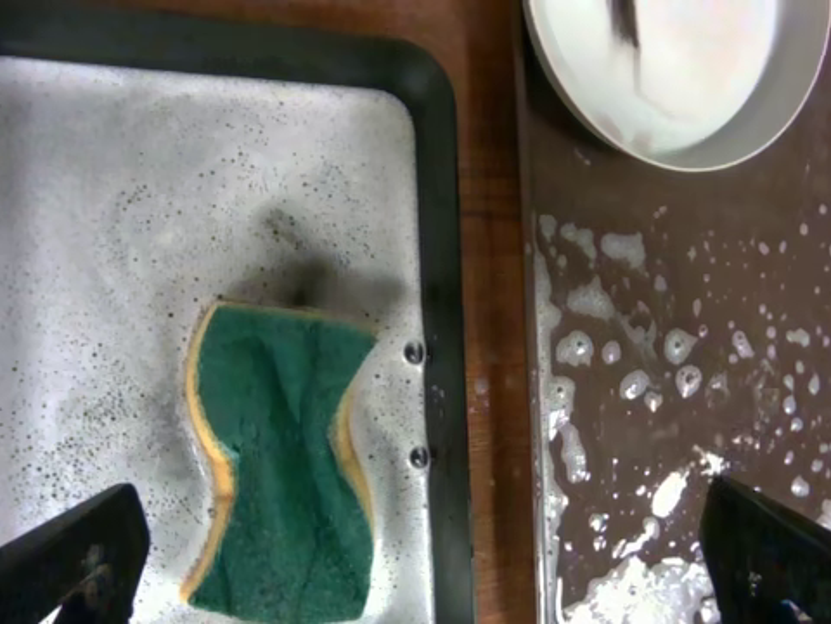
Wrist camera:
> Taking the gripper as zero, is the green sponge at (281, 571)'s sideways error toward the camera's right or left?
Left.
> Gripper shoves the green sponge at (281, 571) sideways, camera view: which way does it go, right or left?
Left.
